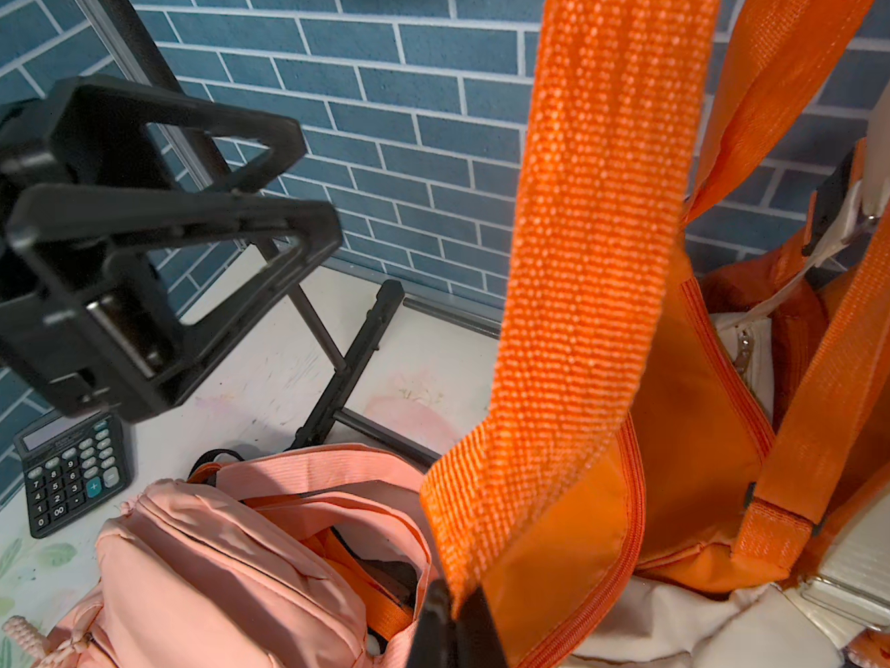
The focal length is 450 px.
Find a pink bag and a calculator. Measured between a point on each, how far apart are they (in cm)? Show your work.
Pink bag: pixel (218, 629), depth ≈ 32.4 cm
Calculator: pixel (76, 468), depth ≈ 56.9 cm
Gap in the image plane ≈ 30.7 cm
Depth gap = 56.9 - 32.4 = 24.5 cm
Straight-line distance = sqrt(gap in the image plane^2 + depth gap^2) = sqrt(30.7^2 + 24.5^2) = 39.3 cm
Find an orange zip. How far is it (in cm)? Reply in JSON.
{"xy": [745, 405], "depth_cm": 35.5}
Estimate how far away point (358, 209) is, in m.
0.642
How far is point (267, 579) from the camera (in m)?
0.359
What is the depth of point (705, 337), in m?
0.344
